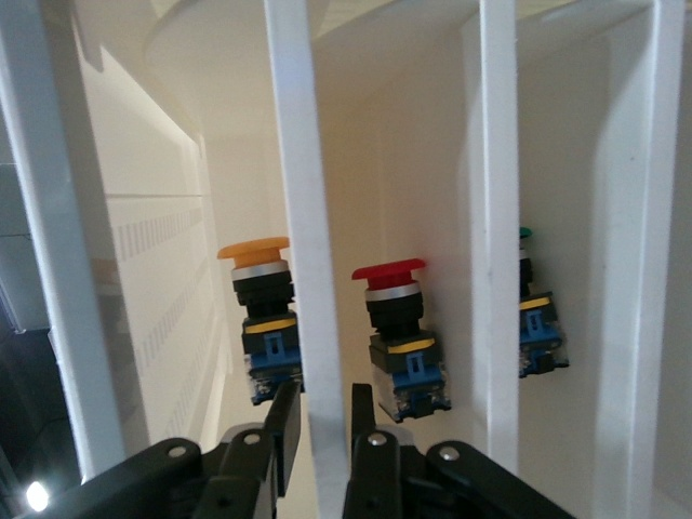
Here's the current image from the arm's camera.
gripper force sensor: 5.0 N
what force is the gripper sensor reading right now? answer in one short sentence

the gripper force sensor reads 5.0 N.

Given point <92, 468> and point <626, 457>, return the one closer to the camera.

Point <92, 468>

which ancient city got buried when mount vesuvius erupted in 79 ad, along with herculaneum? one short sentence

it was pompeii.

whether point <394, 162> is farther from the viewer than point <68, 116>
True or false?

True

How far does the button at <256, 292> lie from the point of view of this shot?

0.195 metres

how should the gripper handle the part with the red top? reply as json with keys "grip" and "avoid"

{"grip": "hold the body gently from both sides", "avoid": "bumping the white dividers or pressing the red top"}

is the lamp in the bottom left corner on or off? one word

on

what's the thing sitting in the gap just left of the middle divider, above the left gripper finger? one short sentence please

it's a push button switch with an orange mushroom-shaped top.

